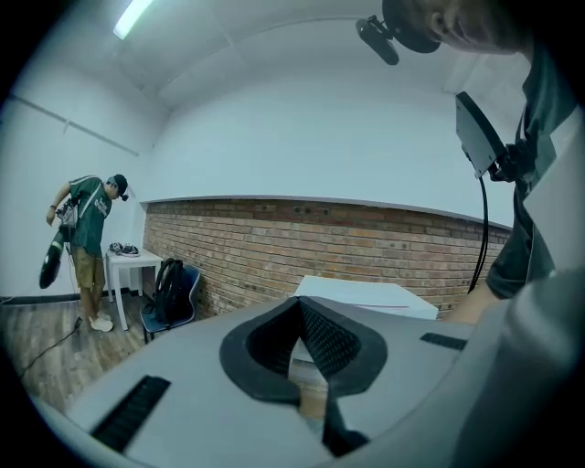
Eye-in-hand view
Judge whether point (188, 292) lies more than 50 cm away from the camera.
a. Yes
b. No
a. Yes
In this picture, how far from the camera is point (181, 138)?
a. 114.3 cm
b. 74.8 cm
a. 114.3 cm
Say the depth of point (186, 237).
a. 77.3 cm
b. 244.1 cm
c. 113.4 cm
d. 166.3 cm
c. 113.4 cm
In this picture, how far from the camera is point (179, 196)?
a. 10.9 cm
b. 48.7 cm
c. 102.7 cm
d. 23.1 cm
c. 102.7 cm
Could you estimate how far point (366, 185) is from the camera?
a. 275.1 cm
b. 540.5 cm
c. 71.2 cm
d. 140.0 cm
c. 71.2 cm
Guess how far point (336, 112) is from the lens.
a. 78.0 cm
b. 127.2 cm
a. 78.0 cm
